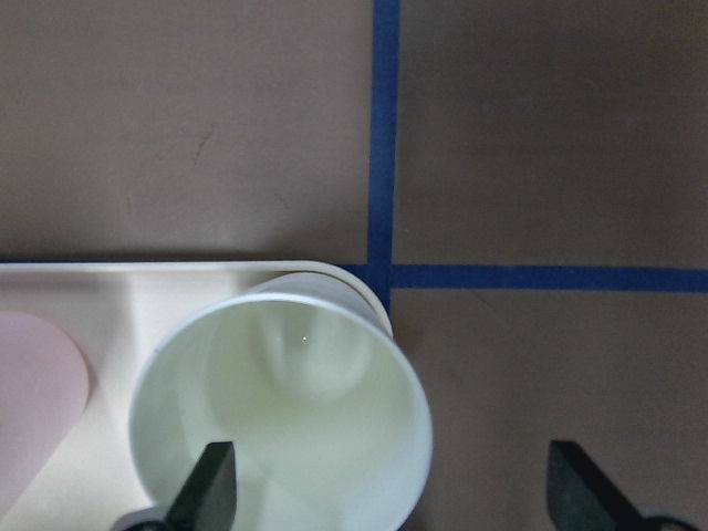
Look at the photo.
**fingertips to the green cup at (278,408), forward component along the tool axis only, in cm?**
approximately 5.1 centimeters

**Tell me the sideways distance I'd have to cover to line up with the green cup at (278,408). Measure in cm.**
4.5 centimeters left

